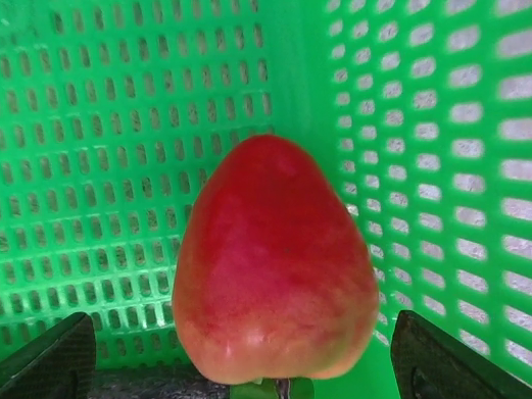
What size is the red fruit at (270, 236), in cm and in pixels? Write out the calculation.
Actual size: about 7.0 cm
Edges: (264, 136), (280, 376)
Apparent size = sqrt((280 - 264)^2 + (376 - 136)^2) = 241 px
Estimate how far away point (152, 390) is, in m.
0.134
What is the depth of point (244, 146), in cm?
12.9
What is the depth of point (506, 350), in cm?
7.9
